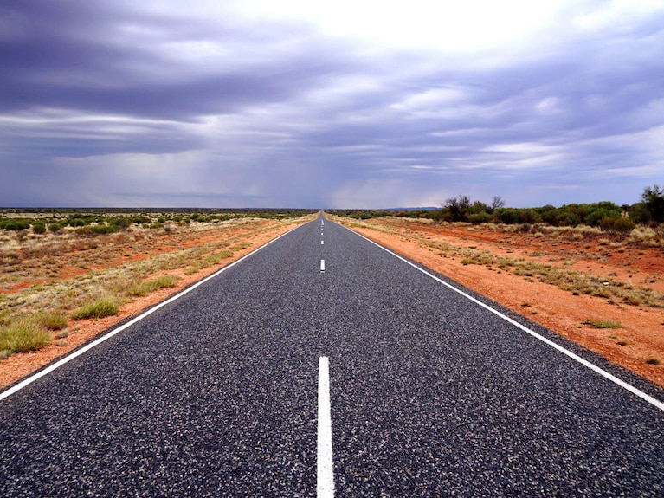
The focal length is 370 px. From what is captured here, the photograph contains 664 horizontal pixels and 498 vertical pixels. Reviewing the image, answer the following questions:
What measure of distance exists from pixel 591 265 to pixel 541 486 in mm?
17946

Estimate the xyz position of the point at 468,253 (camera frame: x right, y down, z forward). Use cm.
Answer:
(771, 26, 2105)

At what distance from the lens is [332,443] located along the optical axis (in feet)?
10.7

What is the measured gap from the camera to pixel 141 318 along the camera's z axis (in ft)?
24.0

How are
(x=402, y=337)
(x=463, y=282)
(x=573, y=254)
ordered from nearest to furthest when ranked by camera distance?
(x=402, y=337) < (x=463, y=282) < (x=573, y=254)

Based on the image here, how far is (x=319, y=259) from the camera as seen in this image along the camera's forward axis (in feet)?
50.9

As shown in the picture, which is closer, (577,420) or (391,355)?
(577,420)

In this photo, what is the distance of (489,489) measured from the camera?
9.14 ft

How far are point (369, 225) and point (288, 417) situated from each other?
4717 centimetres

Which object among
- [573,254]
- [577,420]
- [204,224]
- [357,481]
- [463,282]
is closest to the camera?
[357,481]

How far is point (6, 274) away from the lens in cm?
1493

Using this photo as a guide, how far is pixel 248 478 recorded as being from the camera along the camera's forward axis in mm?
2803

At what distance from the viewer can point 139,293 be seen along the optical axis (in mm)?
9704

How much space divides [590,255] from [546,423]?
20.1m

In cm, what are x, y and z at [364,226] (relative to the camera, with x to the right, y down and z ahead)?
(414, -292, 4808)

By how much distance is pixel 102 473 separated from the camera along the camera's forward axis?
285 centimetres

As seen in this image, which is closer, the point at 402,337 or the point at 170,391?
the point at 170,391

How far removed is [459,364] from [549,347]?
1.92m

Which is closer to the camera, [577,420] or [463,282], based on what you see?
[577,420]

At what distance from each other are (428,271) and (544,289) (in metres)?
3.57

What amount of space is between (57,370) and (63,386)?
2.35 feet

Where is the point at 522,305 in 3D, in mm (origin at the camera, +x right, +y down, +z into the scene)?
(4628, 1377, 9122)

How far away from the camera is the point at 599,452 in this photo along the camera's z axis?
3.31m
